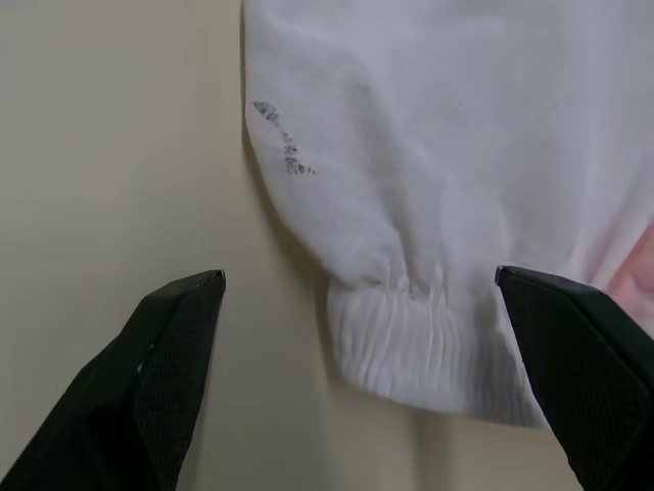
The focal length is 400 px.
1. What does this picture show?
It shows a white fabric item with a gathered edge on a cream surface, seen between the two black fingers of a gripper.
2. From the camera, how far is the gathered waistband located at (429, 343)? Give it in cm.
9.5 centimetres
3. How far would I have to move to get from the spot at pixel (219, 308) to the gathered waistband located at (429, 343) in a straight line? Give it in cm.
5.1 centimetres
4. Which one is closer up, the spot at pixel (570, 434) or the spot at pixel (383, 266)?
The spot at pixel (570, 434)
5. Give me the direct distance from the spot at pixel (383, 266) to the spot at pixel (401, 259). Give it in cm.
0.5 centimetres
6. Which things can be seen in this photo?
White fabric, two black gripper fingers, part of a hand, a pale surface
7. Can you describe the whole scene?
A piece of white cloth with a gathered, ribbed edge lies on a plain cream-coloured surface, with a broken dark grey mark near its left side. Two black gripper fingers reach in from the lower corners. A bit of what looks like a person's hand shows at the right edge.
